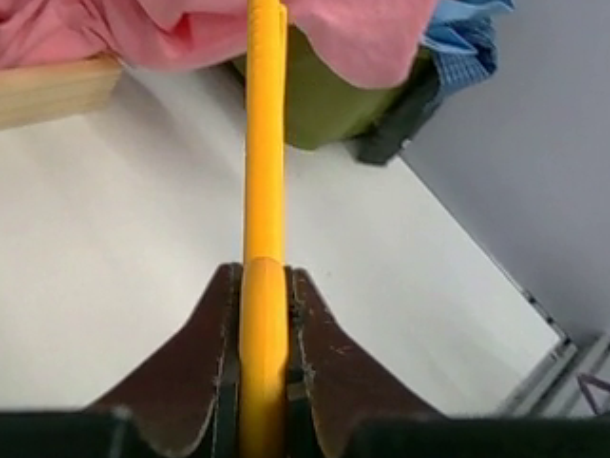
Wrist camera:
How much distance separates the camera from the spot at x=232, y=310?
12.1cm
What's the z-distance of the spot at x=411, y=267 from the camera?
76.5cm
How far from the camera would you say the spot at x=327, y=200 is?
75.6cm
Quick one: depth of the spot at x=531, y=116?
86.0cm
From where this photo was taken, how far away is the spot at x=116, y=168?
62.0cm
Estimate how far from the lens the spot at x=578, y=259 is.
87.6cm
Does the spot at x=546, y=381 lie beyond 50cm of the camera? Return a boolean.
true
